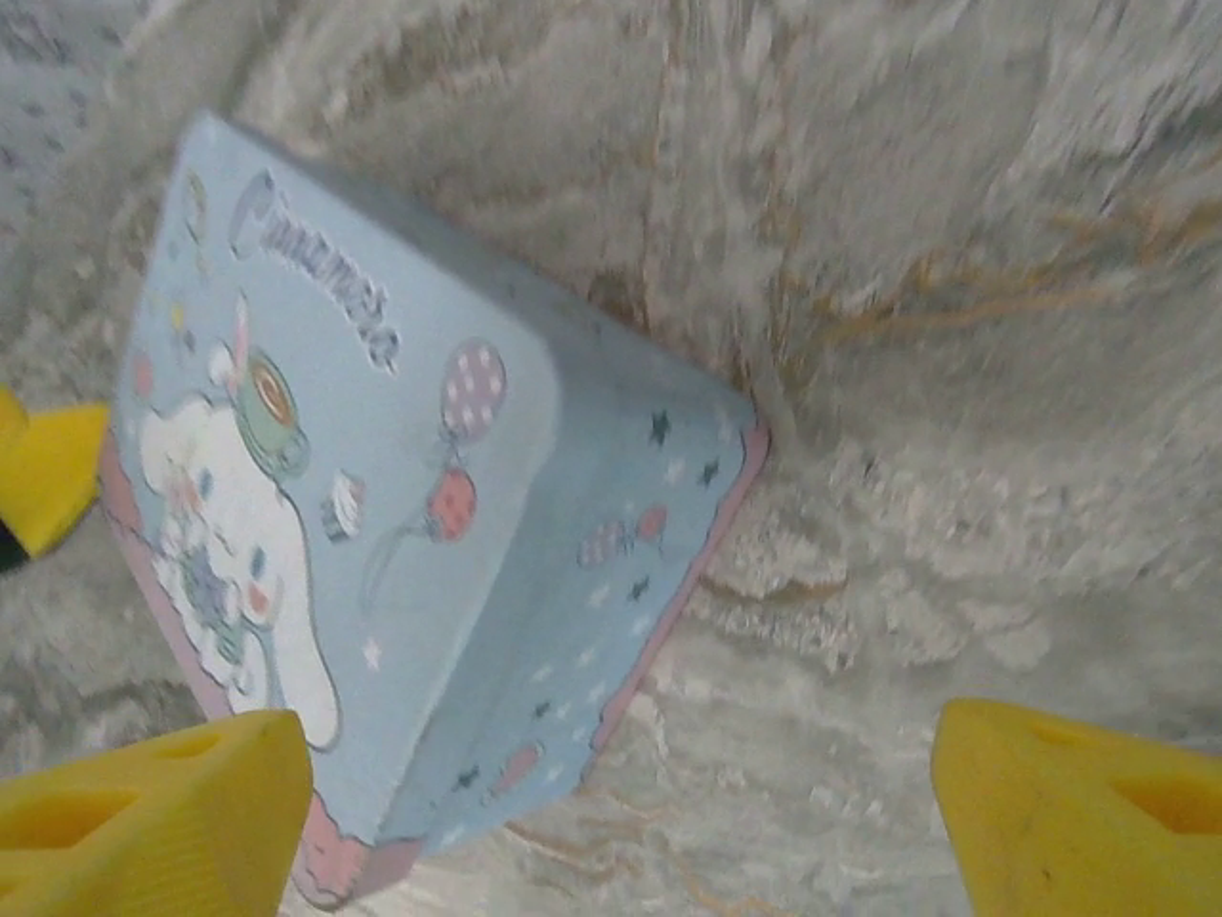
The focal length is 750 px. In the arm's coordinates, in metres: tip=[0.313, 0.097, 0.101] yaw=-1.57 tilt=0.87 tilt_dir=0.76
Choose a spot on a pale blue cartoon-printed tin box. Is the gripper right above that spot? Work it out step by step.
Pale blue cartoon-printed tin box: pixel (417, 501)
Where the gripper would land: (872, 664)
Offset right in the image ≈ -0.051 m
Offset up in the image ≈ 0.034 m
Image right, in the arm's axes = (cos(yaw), sin(yaw)) = (cos(-1.57), sin(-1.57)) = (0.001, -1.000)
Image up, in the arm's axes = (-sin(yaw), cos(yaw)) = (1.000, 0.001)
Move = offset right * image right + offset up * image up = -0.051 * (0.001, -1.000) + 0.034 * (1.000, 0.001) = (0.034, 0.051) m
Goal = tip + move = (0.313, 0.097) + (0.034, 0.051) = (0.347, 0.148) m
Length of the move = sqrt(0.034^2 + 0.051^2) = 0.061 m
Lined up (within 0.02 m)? 0.061 >= 0.02, so no
